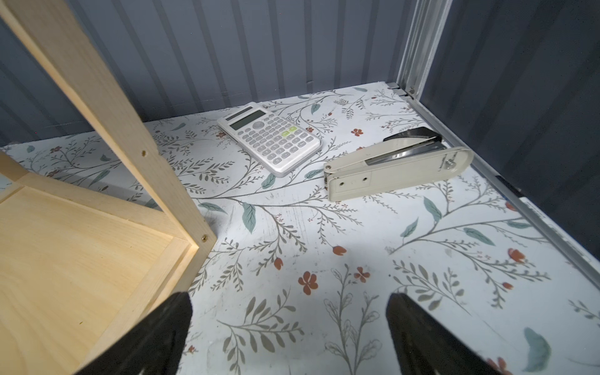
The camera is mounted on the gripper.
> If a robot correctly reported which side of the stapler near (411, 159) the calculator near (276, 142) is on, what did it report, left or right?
left
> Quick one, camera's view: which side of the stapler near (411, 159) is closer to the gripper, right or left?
left
